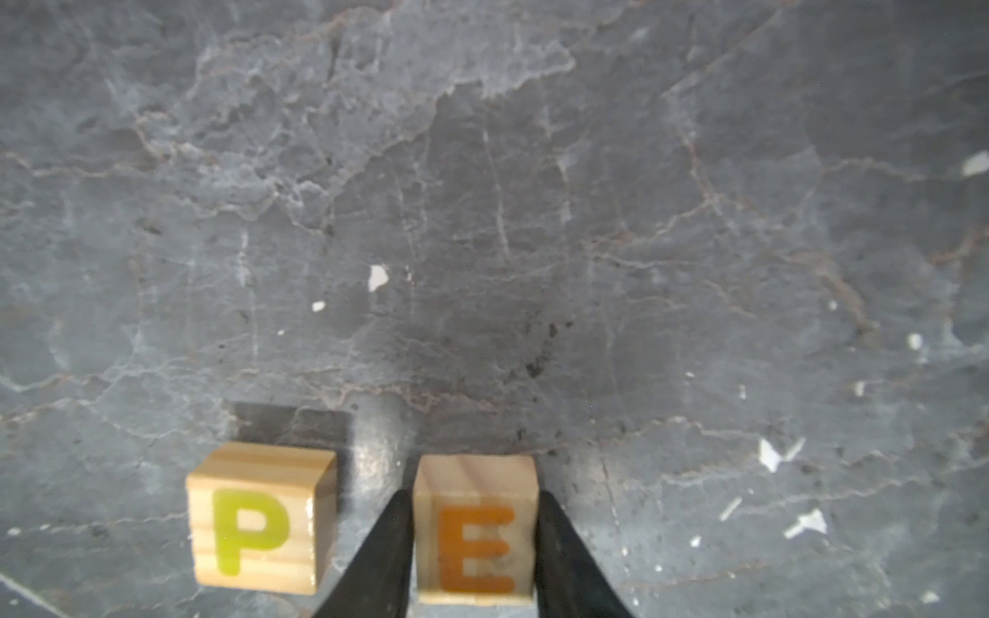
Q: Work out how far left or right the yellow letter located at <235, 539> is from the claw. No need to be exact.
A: Roughly 6 cm to the left.
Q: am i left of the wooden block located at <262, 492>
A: no
